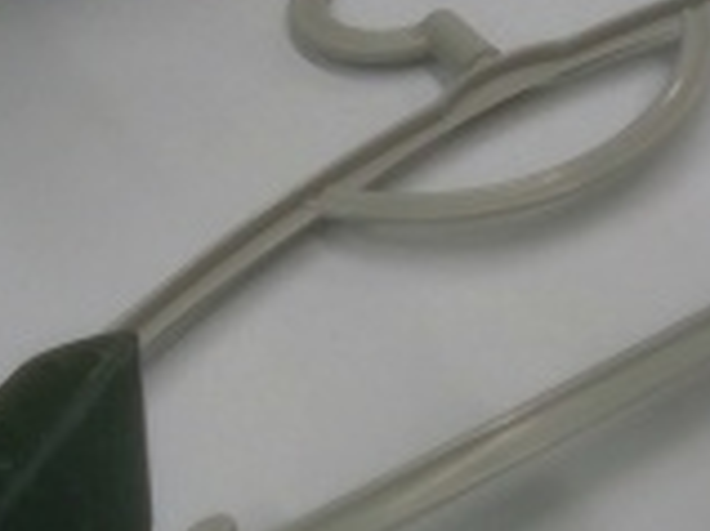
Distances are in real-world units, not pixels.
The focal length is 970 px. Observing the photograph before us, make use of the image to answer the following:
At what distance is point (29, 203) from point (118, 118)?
0.037 meters

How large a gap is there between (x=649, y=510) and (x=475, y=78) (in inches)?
4.87

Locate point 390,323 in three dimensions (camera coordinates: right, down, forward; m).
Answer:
(0.008, 0.014, 0.225)

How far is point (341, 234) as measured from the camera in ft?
0.802

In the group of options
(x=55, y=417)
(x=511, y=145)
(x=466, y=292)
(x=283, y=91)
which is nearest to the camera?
(x=55, y=417)

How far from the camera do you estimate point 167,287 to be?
23.2 cm

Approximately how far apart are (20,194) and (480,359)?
0.139 meters

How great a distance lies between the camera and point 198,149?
27.2cm

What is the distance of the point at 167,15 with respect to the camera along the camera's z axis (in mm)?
313

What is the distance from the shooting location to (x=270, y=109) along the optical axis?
0.278 m

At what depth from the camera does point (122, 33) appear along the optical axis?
311 millimetres

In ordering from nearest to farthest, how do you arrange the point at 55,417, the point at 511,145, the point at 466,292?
the point at 55,417
the point at 466,292
the point at 511,145

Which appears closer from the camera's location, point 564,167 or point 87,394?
point 87,394

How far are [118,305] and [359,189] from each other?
0.066 m

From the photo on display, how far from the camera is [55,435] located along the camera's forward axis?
3.10 inches

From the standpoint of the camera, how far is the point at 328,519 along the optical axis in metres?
0.175

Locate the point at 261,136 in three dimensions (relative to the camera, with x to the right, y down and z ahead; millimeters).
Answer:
(-26, -35, 272)

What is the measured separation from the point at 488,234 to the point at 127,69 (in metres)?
0.130

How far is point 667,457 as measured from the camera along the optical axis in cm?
19.4

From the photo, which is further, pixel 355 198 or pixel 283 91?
pixel 283 91

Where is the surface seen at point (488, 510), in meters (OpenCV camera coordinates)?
(0.027, 0.050, 0.192)

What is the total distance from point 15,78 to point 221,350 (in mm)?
132

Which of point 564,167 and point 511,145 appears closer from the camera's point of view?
point 564,167
